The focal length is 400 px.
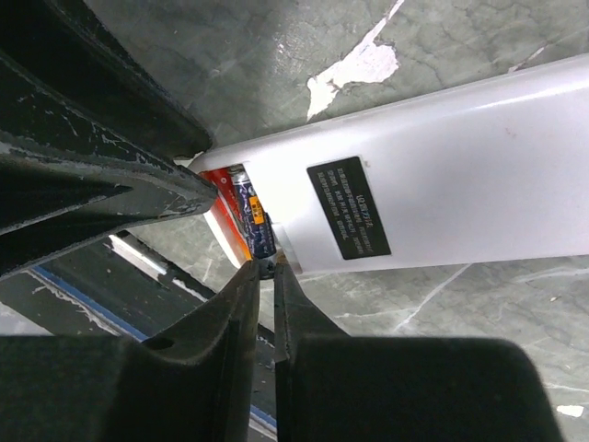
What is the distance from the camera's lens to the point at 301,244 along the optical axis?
140 millimetres

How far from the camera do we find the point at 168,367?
4.2 centimetres

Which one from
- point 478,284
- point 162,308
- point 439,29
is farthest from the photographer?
point 162,308

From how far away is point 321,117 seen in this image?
0.132 m

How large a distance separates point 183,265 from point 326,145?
10.7cm

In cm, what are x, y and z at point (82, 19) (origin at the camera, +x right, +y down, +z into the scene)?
(-5.0, -4.7, 9.1)

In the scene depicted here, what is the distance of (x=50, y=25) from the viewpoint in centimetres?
8.4

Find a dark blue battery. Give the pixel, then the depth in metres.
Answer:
[255, 221], 0.140 metres

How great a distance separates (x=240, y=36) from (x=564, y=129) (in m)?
0.094

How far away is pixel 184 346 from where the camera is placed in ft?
0.235

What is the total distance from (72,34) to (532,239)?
0.435 ft

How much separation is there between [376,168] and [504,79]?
39 millimetres

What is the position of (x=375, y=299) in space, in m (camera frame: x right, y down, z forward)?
(0.035, 0.034, 0.172)

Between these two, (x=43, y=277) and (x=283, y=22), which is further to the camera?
(x=43, y=277)

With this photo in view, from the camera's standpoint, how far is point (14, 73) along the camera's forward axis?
66mm

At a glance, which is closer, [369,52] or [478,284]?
[369,52]

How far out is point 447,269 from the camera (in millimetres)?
154

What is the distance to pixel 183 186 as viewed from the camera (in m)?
0.115

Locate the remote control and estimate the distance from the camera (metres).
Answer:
(483, 157), 0.108 metres
